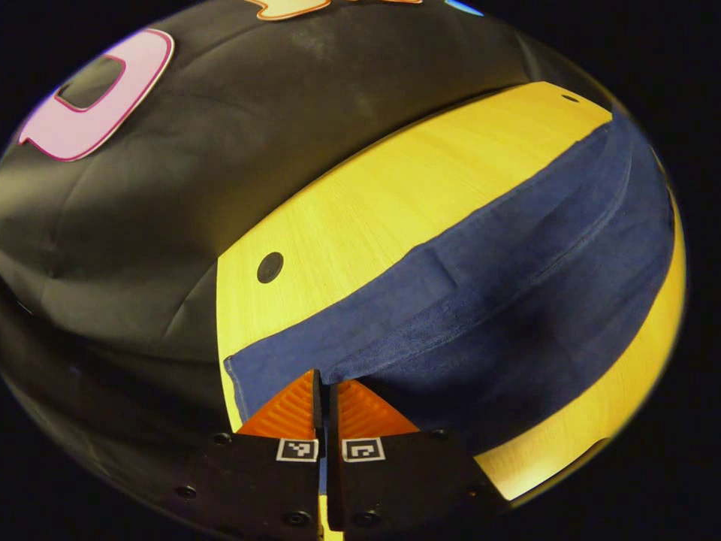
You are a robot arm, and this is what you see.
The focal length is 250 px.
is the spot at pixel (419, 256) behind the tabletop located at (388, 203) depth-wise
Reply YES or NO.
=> NO
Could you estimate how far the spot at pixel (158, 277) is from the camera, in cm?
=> 39.0
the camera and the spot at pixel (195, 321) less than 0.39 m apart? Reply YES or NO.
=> NO
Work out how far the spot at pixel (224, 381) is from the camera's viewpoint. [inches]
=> 10.6
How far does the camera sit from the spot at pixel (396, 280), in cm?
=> 22.5
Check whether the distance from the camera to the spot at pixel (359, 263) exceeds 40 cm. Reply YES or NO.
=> NO
